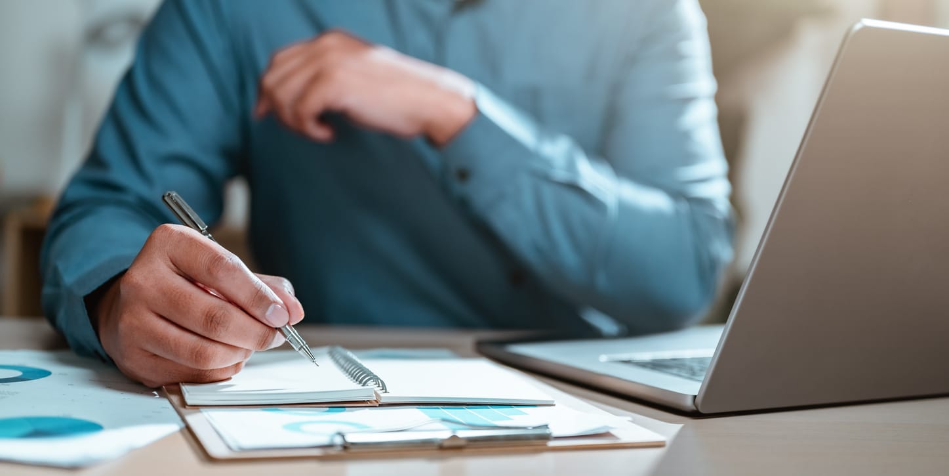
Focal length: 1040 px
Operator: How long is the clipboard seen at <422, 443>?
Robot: Around 27.2 cm.
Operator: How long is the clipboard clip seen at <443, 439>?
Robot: Around 12.3 cm.
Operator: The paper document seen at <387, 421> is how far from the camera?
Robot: Around 63.6 cm.
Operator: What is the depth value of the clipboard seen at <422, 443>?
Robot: Around 58.9 cm.
